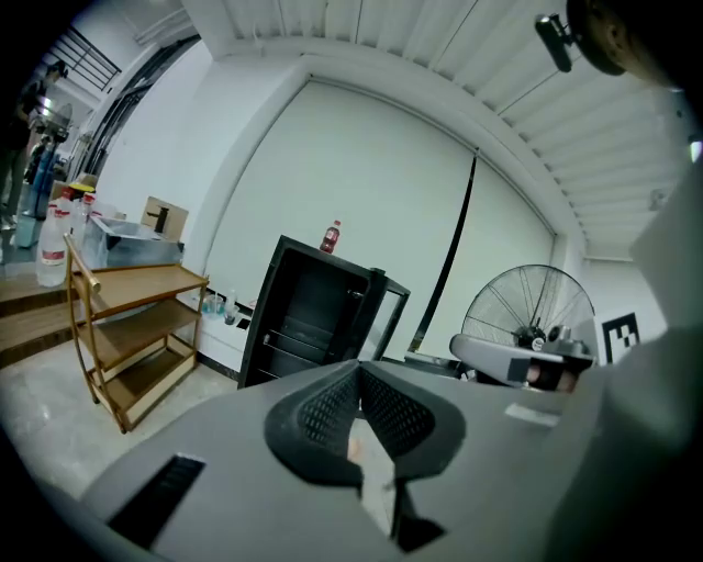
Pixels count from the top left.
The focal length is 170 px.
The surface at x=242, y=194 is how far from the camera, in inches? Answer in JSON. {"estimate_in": 39.5}
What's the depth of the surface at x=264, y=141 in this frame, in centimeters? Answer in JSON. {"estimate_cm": 97.4}
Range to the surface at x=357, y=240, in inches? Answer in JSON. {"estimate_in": 44.1}
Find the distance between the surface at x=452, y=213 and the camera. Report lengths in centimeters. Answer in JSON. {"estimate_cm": 118.0}
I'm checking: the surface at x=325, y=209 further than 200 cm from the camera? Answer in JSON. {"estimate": false}
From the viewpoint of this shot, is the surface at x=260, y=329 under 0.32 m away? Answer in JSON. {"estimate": false}
